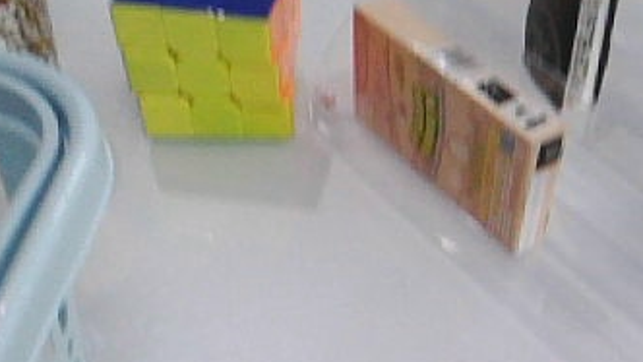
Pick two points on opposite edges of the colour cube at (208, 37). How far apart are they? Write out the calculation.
Actual span ≈ 10.4 cm
Opposite edges: (116, 33), (298, 41)
Span in the image = √((298 - 116)² + (41 - 33)²) = 182 px
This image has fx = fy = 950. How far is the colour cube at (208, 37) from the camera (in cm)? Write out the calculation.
Distance = focal length · actual span / span in the image = 950 · 10.4 / 182 = 54.3 cm
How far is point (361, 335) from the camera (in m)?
0.489
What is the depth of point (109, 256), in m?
0.516
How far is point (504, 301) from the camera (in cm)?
51.1
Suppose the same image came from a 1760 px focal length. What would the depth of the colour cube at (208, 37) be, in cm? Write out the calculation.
Distance = focal length · actual span / span in the image = 1760 · 10.4 / 182 = 100.6 cm
